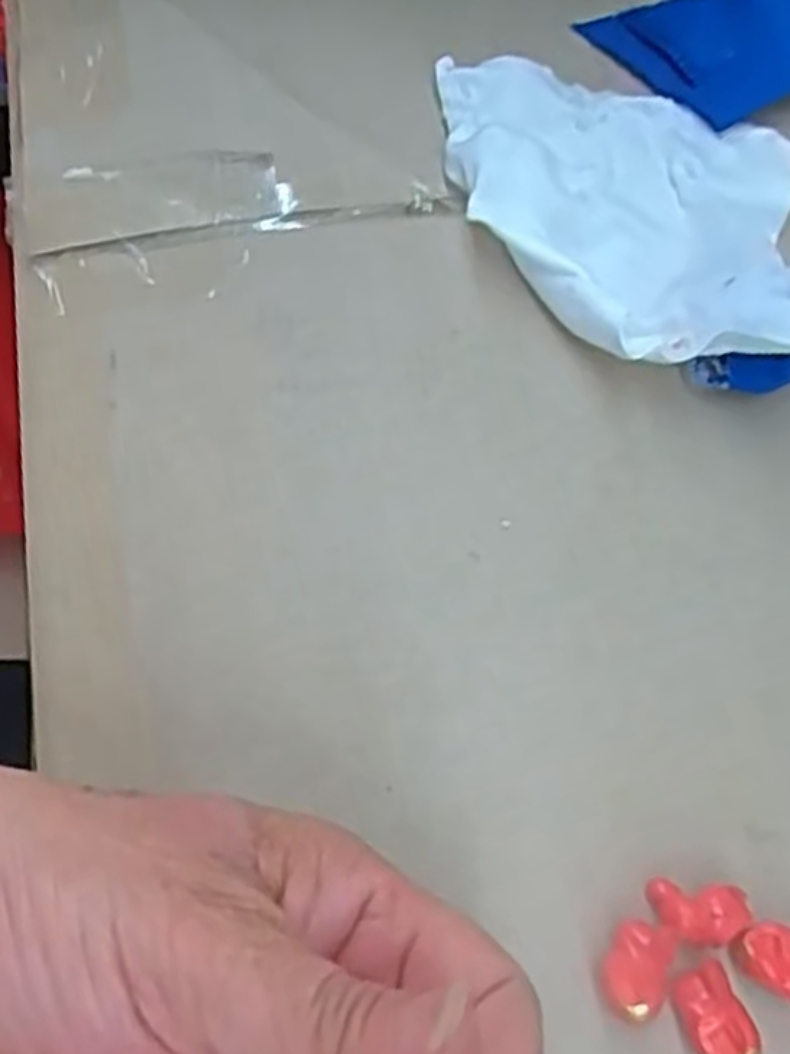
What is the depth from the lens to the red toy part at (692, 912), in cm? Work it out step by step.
Edge pixels: (648, 903), (751, 913)
Physical size parallel to the image plane ≈ 2.3 cm
Size in the image = √((751 − 648)² + (913 − 903)²) = 103 px
Focal length ≈ 1060 px
Depth = focal length × physical size ÷ size in the image = 1060 × 2.3 ÷ 103 = 23.7 cm
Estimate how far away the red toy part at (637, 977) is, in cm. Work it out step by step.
Edge pixels: (637, 919), (637, 1023)
Physical size parallel to the image plane ≈ 2.3 cm
Size in the image = 1023 − 919 = 104 px
Depth = focal length × physical size ÷ size in the image = 1060 × 2.3 ÷ 104 = 23.4 cm
